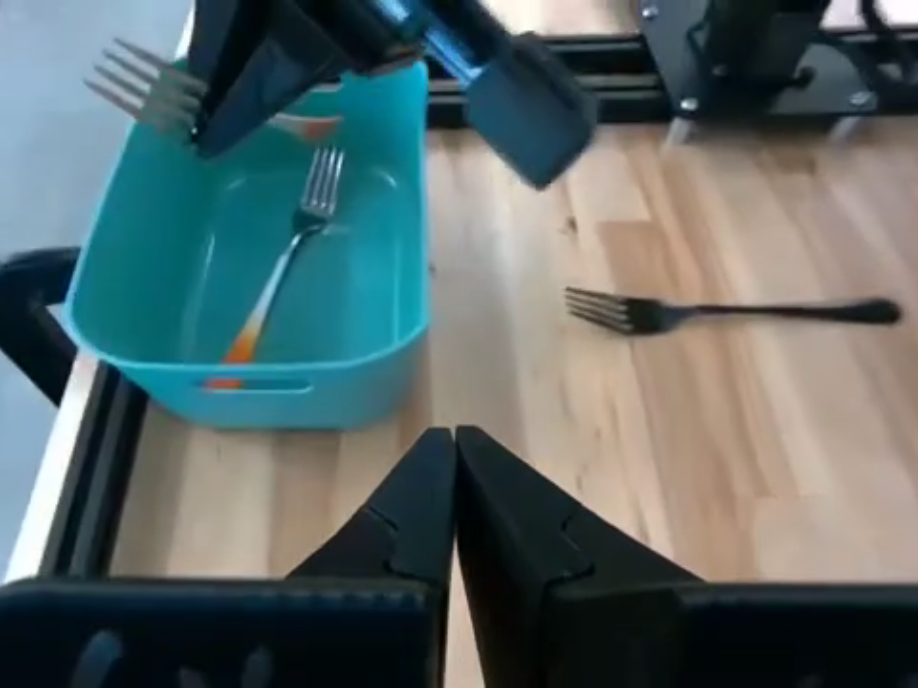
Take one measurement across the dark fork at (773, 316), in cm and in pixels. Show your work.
Physical size ~ 17.1 cm
Endpoints: (568, 309), (898, 321)
Apparent size = sqrt((898 - 568)**2 + (321 - 309)**2) = 330 px
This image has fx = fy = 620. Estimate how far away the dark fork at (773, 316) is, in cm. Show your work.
Distance from the camera = focal length * physical size / apparent size = 620 * 17.1 / 330 = 32.1 cm
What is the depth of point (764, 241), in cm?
35.1
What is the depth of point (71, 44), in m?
2.08
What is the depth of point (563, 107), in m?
0.15
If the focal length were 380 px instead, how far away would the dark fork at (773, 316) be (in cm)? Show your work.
Distance from the camera = focal length * physical size / apparent size = 380 * 17.1 / 330 = 19.7 cm
